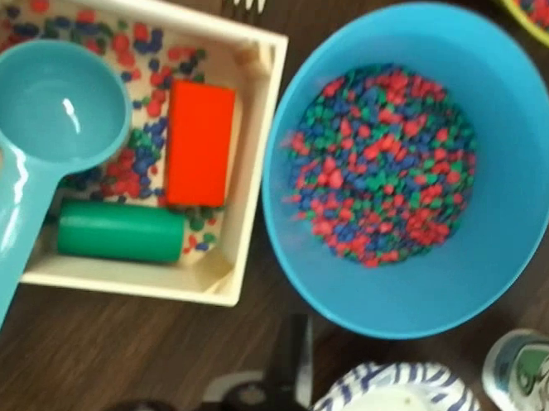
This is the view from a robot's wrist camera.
- the green cylinder @ 121,231 - width: 29 mm
- width of the red block @ 199,144 in scene: 31 mm
- depth order the turquoise scoop @ 23,189 vs the green cylinder @ 121,231 - farther: the green cylinder
- the red block @ 199,144 z distance from camera: 310 mm
